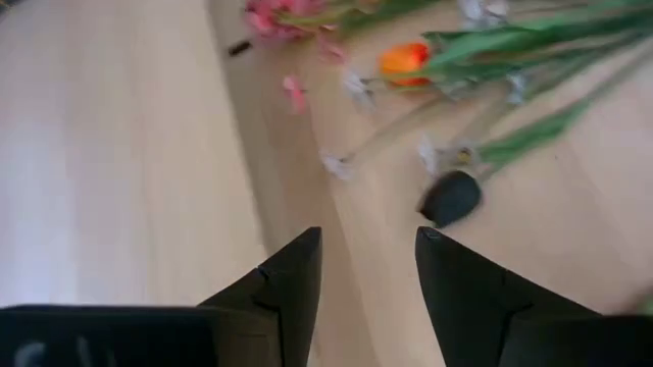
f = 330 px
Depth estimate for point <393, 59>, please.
27.1 cm
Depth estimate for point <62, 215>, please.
18.4 cm
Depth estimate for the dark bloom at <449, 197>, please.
23.5 cm
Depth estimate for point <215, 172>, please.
15.9 cm
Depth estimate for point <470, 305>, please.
7.0 cm
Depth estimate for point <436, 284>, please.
8.7 cm
